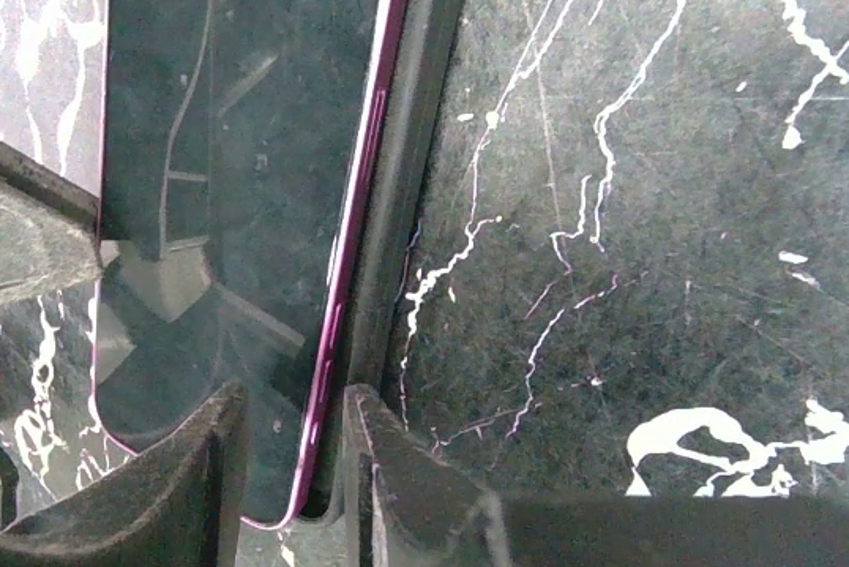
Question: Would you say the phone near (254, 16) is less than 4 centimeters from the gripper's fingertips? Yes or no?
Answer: No

